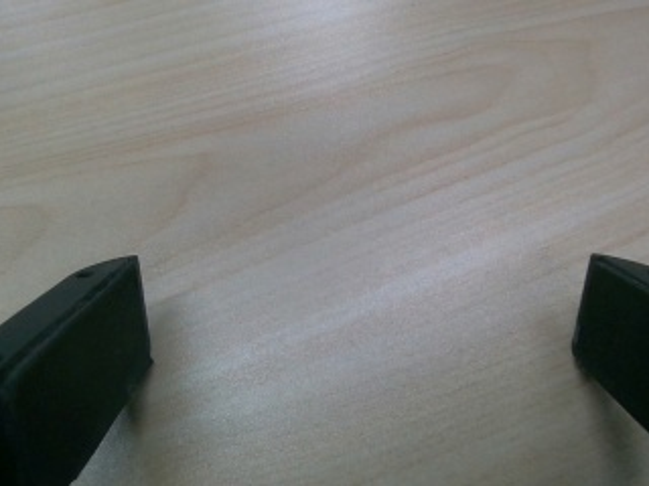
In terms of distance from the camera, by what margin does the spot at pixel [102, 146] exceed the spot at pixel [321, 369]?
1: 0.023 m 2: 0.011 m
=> 1
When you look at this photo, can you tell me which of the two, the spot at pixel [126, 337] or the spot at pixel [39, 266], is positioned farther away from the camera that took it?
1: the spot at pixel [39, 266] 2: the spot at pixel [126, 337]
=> 1
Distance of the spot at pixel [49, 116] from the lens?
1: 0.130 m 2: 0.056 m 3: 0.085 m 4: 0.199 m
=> 1
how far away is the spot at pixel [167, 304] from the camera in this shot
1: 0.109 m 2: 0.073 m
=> 1
